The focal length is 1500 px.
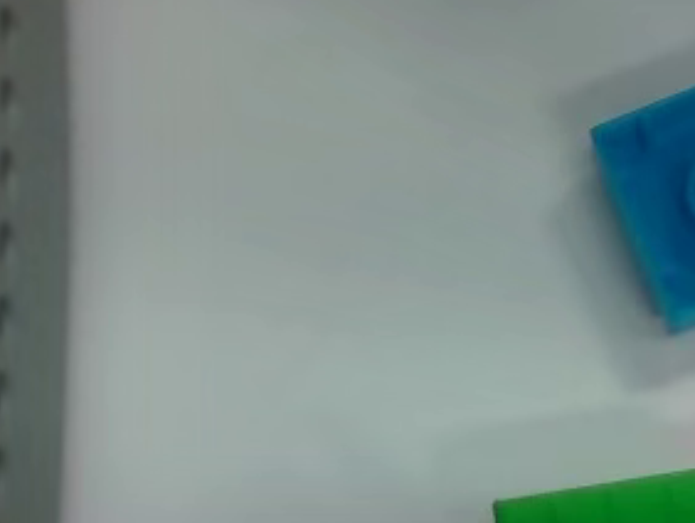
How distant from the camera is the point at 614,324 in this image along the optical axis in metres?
0.224

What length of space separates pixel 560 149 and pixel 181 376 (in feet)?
0.224

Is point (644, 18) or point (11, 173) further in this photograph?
point (644, 18)

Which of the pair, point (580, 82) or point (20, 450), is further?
point (580, 82)

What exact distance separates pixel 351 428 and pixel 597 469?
0.123 feet

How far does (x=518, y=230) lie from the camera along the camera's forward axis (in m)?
0.231

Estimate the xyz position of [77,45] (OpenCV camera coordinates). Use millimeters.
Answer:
(-44, -35, 250)

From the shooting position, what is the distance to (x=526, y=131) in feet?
0.771

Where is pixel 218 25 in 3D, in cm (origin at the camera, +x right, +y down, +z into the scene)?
(-2.1, -3.8, 24.8)

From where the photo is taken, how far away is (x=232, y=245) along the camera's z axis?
23.7cm

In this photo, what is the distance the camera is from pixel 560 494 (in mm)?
203

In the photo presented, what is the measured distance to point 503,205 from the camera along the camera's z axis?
0.232 metres

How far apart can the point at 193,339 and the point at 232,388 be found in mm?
10

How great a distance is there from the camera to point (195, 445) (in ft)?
0.748

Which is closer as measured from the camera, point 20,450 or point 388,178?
point 20,450

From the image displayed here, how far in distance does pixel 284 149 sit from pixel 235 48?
19 mm

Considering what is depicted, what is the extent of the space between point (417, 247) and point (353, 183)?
0.015 m

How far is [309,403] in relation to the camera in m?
0.227

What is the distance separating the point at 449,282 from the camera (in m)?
0.230

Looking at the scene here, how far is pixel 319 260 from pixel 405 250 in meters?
0.014

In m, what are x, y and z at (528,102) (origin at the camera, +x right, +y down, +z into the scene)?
(0.028, -0.025, 0.236)
